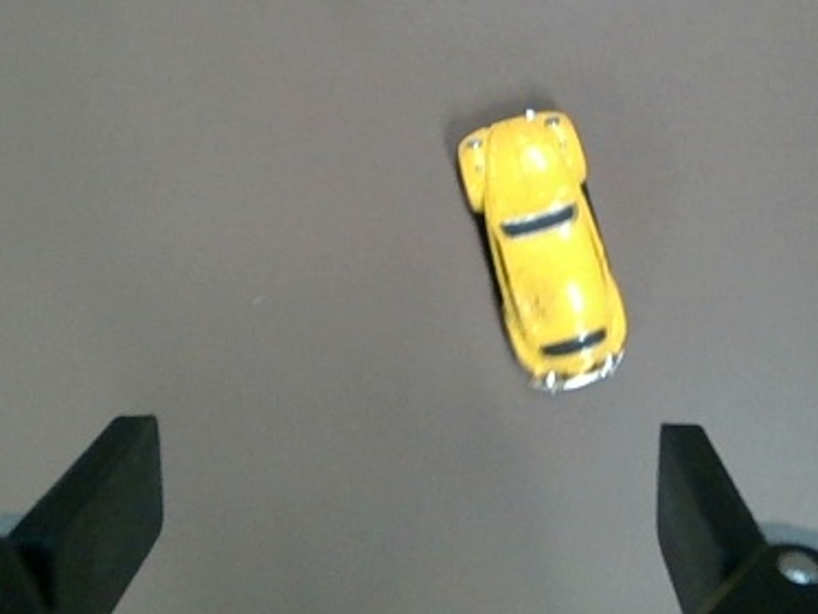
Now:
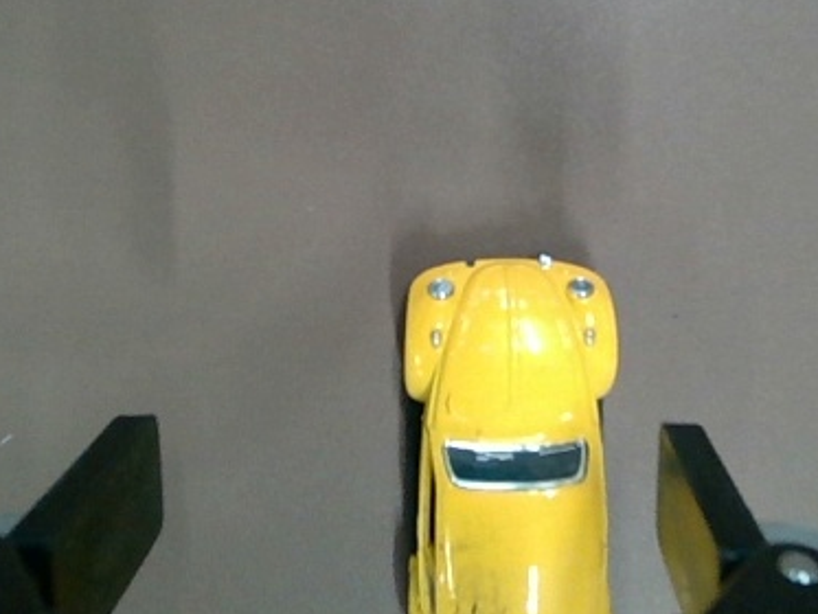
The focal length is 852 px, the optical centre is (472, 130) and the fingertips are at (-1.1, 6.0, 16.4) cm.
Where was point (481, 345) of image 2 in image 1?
[504, 167]
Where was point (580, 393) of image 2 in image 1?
[566, 178]
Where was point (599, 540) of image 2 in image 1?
[597, 251]
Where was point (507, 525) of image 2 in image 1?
[542, 252]
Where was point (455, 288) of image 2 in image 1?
[482, 141]
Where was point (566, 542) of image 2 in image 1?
[577, 253]
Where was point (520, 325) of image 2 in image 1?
[524, 151]
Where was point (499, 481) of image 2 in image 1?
[532, 232]
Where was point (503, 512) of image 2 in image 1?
[538, 246]
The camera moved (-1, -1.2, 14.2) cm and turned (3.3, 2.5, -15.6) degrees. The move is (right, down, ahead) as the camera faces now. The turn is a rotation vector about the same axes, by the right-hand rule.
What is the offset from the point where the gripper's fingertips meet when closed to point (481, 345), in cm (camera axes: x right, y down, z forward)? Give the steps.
Same point in image 1: (504, 167)
Lens distortion: small
With the camera's turn undone = (504, 167) rotated by (-3.3, -2.5, 15.6) degrees = (449, 218)
Disparity in y = 218 - 345 = -127 px
Pixels from centre = 218 - 130 = 88 px
Depth = (focal length · move down - pixels from centre · move ahead) / disparity = (852 · (-1.2) - 88 · 14.2) / (-127) = (-1022.4 - 1249.6) / (-127) = -2272 / (-127) = 17.9 cm
Right of the camera = (x - centre x) · depth / focal length = (481 - 472) · 17.9 / 852 = 0.2 cm
Down from the camera = (y - centre y) · depth / focal length = (345 - 130) · 17.9 / 852 = 4.5 cm
Offset = (right, down, depth) - fingertips = (0.2, 4.5, 17.9) - (-1.1, 6.0, 16.4) = (1.3, -1.5, 1.5) cm
Would closing now pinch that exact spot? no
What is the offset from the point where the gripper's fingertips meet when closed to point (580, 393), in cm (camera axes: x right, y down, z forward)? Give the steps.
Same point in image 1: (566, 178)
Lens distortion: small
With the camera's turn undone = (566, 178) rotated by (-3.3, -2.5, 15.6) degrees = (506, 245)
Disparity in y = 245 - 393 = -148 px
Pixels from centre = 245 - 130 = 115 px
Depth = (focal length · move down - pixels from centre · move ahead) / disparity = (852 · (-1.2) - 115 · 14.2) / (-148) = (-1022.4 - 1633) / (-148) = -2655.4 / (-148) = 17.9 cm
Right of the camera = (x - centre x) · depth / focal length = (580 - 472) · 17.9 / 852 = 2.3 cm
Down from the camera = (y - centre y) · depth / focal length = (393 - 130) · 17.9 / 852 = 5.5 cm
Offset = (right, down, depth) - fingertips = (2.3, 5.5, 17.9) - (-1.1, 6.0, 16.4) = (3.4, -0.5, 1.5) cm
Would closing now pinch that exact spot? no
